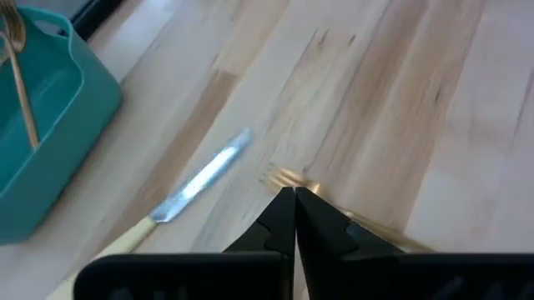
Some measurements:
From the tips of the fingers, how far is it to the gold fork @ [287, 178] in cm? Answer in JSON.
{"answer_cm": 10.3}

